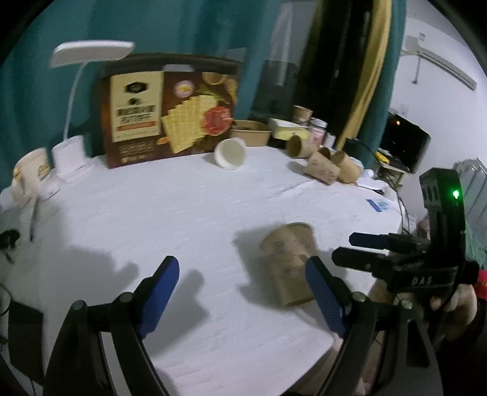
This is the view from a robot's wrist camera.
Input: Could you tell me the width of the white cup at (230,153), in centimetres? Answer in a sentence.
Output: A grasp on the white cup at (230,153) requires a jaw opening of about 7.7 centimetres.
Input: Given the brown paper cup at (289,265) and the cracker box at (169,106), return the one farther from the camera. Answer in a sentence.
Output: Given the brown paper cup at (289,265) and the cracker box at (169,106), the farther one from the lens is the cracker box.
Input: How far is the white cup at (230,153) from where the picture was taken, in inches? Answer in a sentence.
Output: Relative to the camera, the white cup at (230,153) sits at a depth of 16.6 inches.
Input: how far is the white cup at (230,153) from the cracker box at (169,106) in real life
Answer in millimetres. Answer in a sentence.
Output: Going straight from the cracker box at (169,106) to the white cup at (230,153) covers 181 millimetres.
